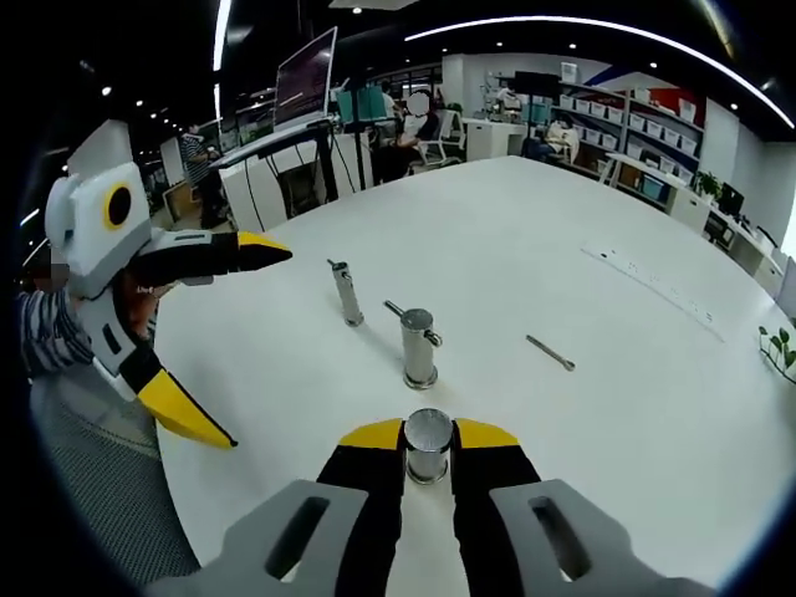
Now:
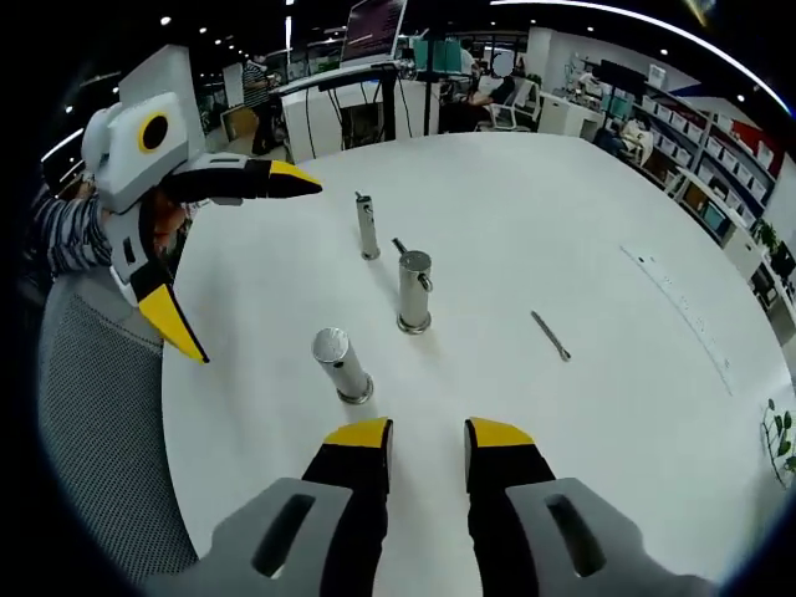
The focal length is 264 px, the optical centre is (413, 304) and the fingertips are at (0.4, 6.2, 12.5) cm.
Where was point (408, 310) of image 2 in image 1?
[414, 368]
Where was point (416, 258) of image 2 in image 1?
[416, 316]
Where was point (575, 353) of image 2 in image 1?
[576, 362]
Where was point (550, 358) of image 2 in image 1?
[555, 373]
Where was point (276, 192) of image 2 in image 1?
[247, 264]
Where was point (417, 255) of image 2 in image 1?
[416, 313]
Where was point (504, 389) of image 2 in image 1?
[525, 415]
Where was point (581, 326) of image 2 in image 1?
[574, 335]
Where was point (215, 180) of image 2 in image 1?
[183, 259]
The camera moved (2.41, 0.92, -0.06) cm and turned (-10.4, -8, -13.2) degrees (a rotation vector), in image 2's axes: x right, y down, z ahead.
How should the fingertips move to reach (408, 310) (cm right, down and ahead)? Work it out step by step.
Same point in image 1: (414, 368)
Lens distortion: small
Corrected for the turn = (414, 368) rotated by (10.4, 8, 13.2) degrees = (441, 322)
Shift in x = 441 - 408 = 33 px
Pixels from centre = 441 - 413 = 28 px
Depth = (focal length * move right - pixels from centre * move ahead) / shift = (264 * 2.41 - 28 * (-0.06)) / 33 = (636.24 - (-1.68)) / 33 = 637.92 / 33 = 19.3 cm
Right of the camera = (x - centre x) * depth / focal length = (408 - 413) * 19.3 / 264 = -0.4 cm
Down from the camera = (y - centre y) * depth / focal length = (310 - 304) * 19.3 / 264 = 0.4 cm
From the fingertips = (right, down, depth) - fingertips = (-0.4, 0.4, 19.3) - (0.4, 6.2, 12.5) = (-0.8, -5.8, 6.8) cm
Would closing now pinch that exact spot? no
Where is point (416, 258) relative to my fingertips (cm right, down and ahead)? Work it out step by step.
Same point in image 1: (416, 316)
Lens distortion: small
Corrected for the turn = (416, 316) rotated by (10.4, 8, 13.2) degrees = (456, 273)
Shift in x = 456 - 416 = 40 px
Pixels from centre = 456 - 413 = 43 px
Depth = (focal length * move right - pixels from centre * move ahead) / shift = (264 * 2.41 - 43 * (-0.06)) / 40 = (636.24 - (-2.58)) / 40 = 638.82 / 40 = 16.0 cm
Right of the camera = (x - centre x) * depth / focal length = (416 - 413) * 16.0 / 264 = 0.2 cm
Down from the camera = (y - centre y) * depth / focal length = (258 - 304) * 16.0 / 264 = -2.8 cm
From the fingertips = (right, down, depth) - fingertips = (0.2, -2.8, 16.0) - (0.4, 6.2, 12.5) = (-0.2, -9.0, 3.5) cm
Would closing now pinch that exact spot? no
